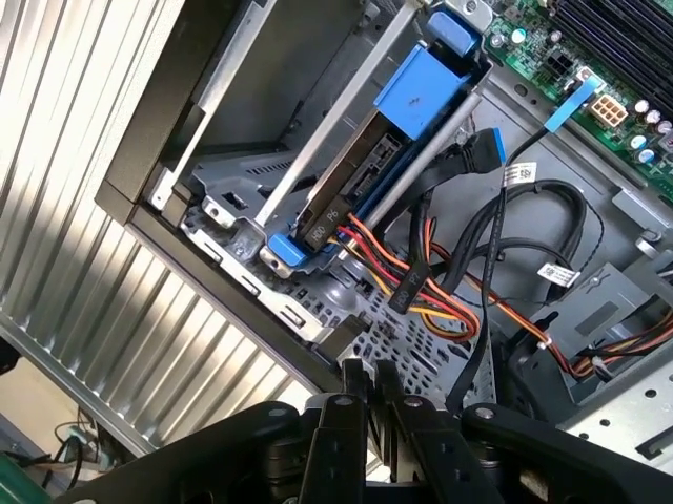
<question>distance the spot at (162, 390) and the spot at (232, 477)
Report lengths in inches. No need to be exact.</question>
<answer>About 17 inches.</answer>
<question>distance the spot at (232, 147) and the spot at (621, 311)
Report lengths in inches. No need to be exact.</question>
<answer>About 10 inches.</answer>
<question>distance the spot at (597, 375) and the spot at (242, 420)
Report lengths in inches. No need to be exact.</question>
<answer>About 9 inches.</answer>
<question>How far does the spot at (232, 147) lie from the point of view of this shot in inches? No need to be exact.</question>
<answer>About 10 inches.</answer>
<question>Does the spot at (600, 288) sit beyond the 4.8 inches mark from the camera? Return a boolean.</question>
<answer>True</answer>
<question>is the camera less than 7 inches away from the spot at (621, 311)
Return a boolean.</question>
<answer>False</answer>
